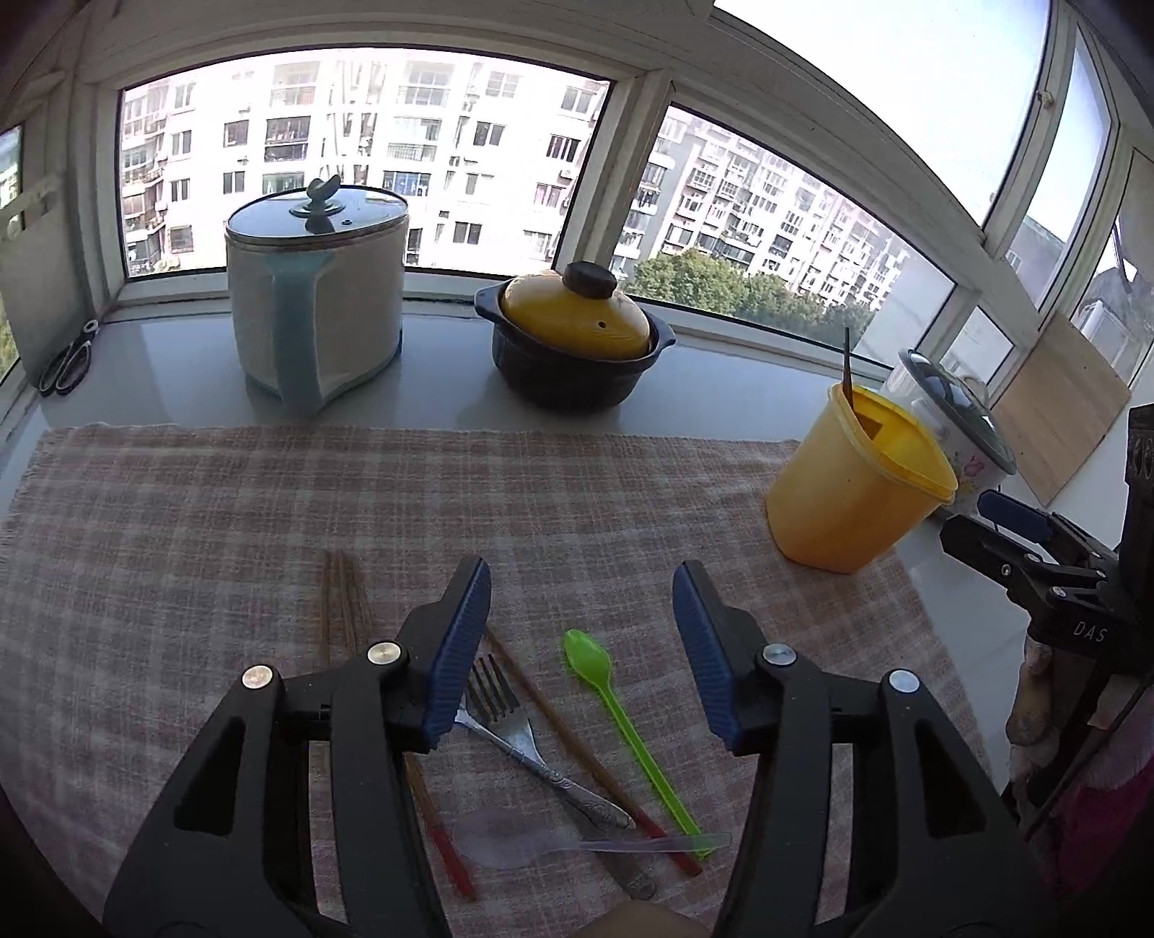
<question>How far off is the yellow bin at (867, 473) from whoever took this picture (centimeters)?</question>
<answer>Along the camera's viewing axis, the yellow bin at (867, 473) is 27.7 centimeters out.</answer>
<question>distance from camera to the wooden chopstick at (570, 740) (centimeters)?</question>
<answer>Seen from the camera, the wooden chopstick at (570, 740) lies at a depth of 21.4 centimeters.</answer>
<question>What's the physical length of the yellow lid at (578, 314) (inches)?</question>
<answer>The actual length of the yellow lid at (578, 314) is close to 5.4 inches.</answer>
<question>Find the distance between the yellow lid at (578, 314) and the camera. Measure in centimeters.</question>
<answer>The distance from the camera to the yellow lid at (578, 314) is 36.5 centimeters.</answer>
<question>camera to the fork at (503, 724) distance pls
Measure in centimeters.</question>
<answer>Relative to the camera, the fork at (503, 724) sits at a depth of 21.2 centimeters.</answer>
